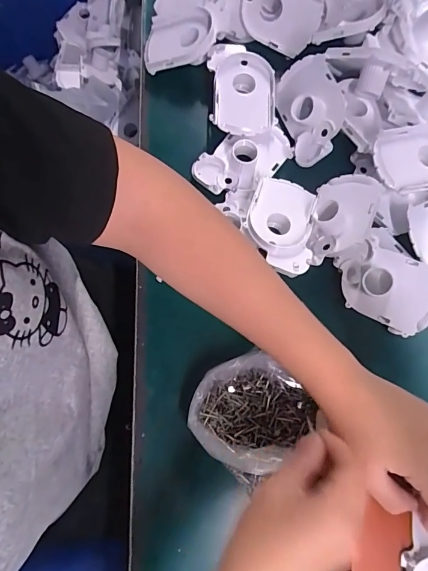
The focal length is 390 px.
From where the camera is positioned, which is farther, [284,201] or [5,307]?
[284,201]

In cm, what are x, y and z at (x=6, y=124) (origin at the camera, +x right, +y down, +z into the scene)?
(-11.4, -8.9, 21.6)

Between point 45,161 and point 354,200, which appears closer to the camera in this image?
point 45,161

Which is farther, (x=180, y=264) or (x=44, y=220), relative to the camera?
(x=180, y=264)

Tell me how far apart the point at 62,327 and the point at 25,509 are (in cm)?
12.5

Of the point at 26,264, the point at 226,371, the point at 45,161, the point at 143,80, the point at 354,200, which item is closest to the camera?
the point at 45,161

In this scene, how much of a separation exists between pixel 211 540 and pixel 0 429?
0.663ft

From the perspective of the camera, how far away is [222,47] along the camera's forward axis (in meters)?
0.424

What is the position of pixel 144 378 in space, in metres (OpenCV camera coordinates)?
(-0.066, 0.088, 0.371)

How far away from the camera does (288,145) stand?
42.3 cm

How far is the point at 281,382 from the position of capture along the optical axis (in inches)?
13.57

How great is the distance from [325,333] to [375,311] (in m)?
0.097

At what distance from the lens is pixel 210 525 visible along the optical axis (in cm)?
34.2

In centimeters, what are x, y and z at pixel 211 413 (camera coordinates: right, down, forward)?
(-0.2, 11.0, 33.6)

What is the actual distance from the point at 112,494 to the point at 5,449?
0.301m

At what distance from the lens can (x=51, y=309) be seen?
0.965ft

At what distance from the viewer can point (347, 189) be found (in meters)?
0.395

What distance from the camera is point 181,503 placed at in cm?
34.8

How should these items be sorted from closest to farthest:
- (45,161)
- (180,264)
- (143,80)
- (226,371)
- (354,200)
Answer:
(45,161)
(180,264)
(226,371)
(354,200)
(143,80)

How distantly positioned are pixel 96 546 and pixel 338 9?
67.6 cm

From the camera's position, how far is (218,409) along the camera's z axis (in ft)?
1.116

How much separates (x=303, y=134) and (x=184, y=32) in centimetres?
17.3

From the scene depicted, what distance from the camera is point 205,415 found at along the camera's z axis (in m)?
0.335
